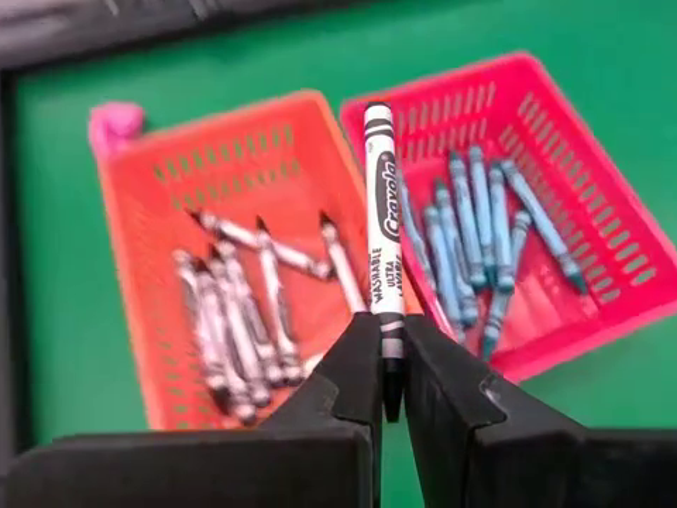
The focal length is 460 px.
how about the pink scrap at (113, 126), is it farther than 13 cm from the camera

yes

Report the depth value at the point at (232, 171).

25.4 cm

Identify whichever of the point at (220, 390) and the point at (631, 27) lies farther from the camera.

the point at (631, 27)

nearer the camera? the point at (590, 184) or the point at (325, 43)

the point at (590, 184)

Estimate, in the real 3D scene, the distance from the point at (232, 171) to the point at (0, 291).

13.4 cm

